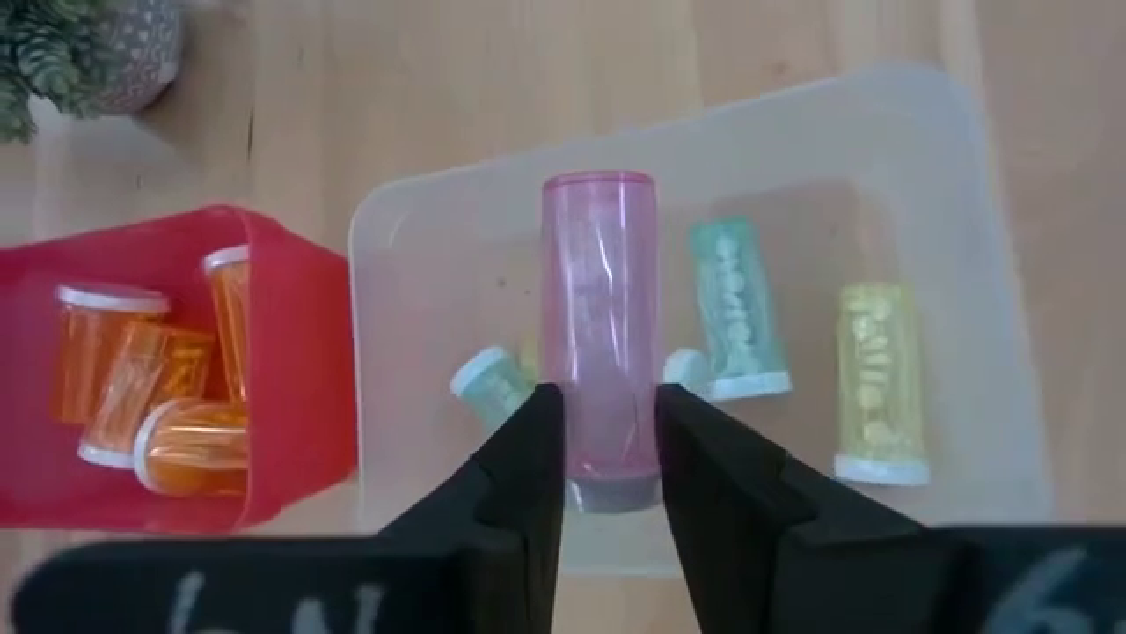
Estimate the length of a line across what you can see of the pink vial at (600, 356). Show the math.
Physical span: about 7.3 cm
Edges: (600, 171), (600, 513)
Span in pixels = 513 - 171 = 342 px
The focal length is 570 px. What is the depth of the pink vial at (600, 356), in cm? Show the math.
Distance from the camera = focal length * physical span / span in pixels = 570 * 7.3 / 342 = 12.2 cm
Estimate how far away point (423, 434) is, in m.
0.246
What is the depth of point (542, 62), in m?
0.246
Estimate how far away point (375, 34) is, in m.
0.284
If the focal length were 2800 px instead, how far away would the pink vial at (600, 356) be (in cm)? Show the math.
Distance from the camera = focal length * physical span / span in pixels = 2800 * 7.3 / 342 = 59.8 cm
